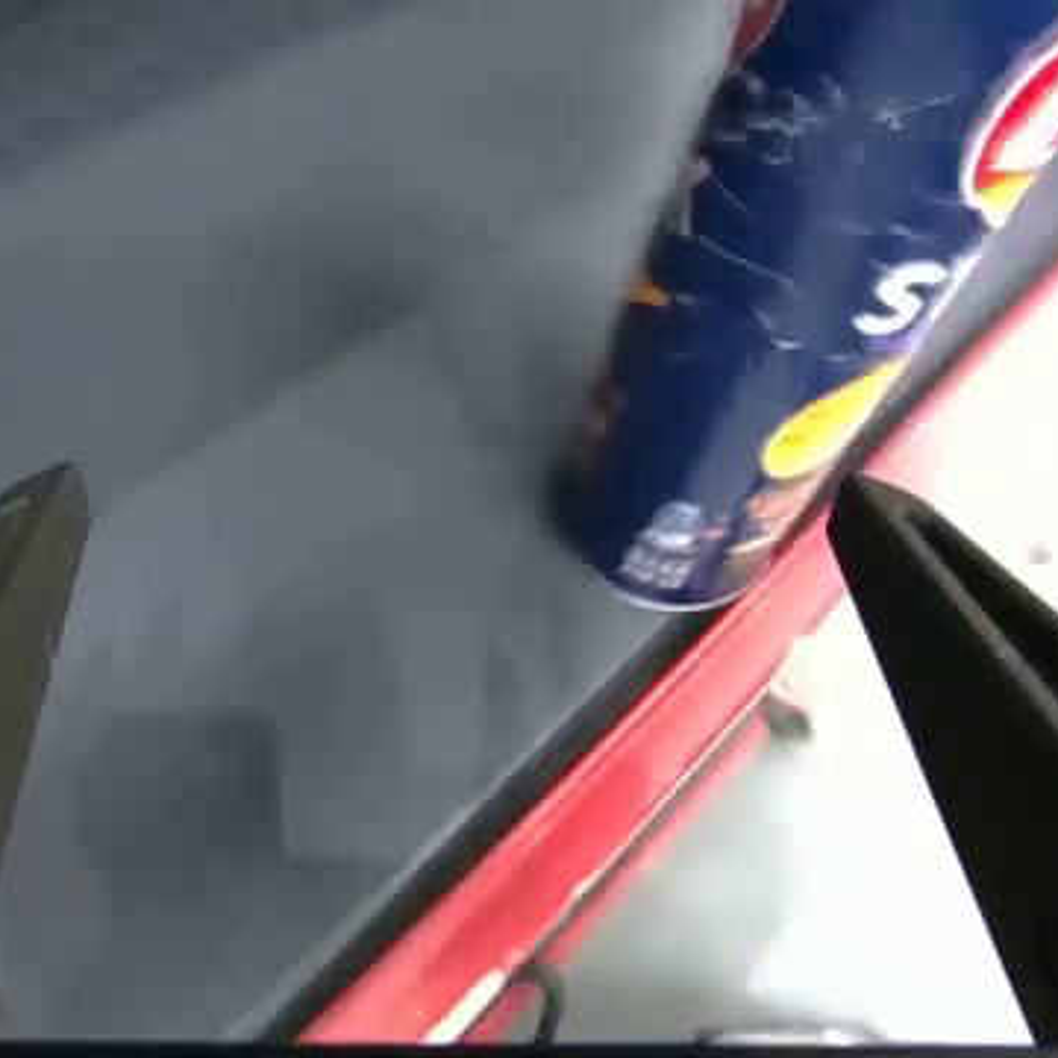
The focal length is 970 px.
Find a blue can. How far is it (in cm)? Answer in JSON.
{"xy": [900, 104], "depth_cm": 15.6}
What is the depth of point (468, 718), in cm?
25.9
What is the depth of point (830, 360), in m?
0.199
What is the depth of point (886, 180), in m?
0.166
